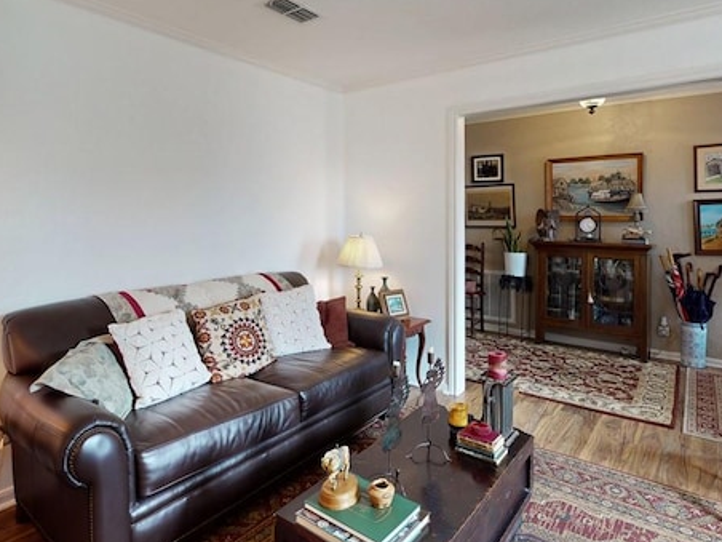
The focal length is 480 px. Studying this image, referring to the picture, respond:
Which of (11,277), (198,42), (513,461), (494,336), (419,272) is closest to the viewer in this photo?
(513,461)

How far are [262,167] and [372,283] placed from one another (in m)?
1.30

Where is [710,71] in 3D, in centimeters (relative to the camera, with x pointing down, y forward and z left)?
(-106, 262, -185)

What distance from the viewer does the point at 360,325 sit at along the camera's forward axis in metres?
3.15

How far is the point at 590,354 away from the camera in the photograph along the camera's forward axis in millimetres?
4745

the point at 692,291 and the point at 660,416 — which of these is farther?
the point at 692,291

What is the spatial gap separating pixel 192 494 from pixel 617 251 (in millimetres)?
4333

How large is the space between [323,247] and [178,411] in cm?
229

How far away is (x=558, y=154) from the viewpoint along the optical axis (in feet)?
16.8

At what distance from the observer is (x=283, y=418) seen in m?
2.20

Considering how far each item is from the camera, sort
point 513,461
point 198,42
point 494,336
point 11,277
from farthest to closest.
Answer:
point 494,336 > point 198,42 > point 11,277 > point 513,461

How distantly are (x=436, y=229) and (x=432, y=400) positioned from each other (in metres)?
2.03

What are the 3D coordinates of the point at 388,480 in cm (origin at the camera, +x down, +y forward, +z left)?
(70, 159, -9)

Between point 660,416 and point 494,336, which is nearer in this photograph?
point 660,416

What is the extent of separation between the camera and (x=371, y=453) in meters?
1.80

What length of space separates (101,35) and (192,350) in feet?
5.73

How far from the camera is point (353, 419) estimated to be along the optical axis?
2726mm

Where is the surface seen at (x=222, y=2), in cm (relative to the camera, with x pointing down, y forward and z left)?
(-137, 247, 71)

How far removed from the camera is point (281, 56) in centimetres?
327

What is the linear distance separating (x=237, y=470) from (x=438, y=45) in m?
2.73

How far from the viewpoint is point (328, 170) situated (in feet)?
13.3

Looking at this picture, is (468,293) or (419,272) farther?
(468,293)

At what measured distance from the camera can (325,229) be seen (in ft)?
13.4
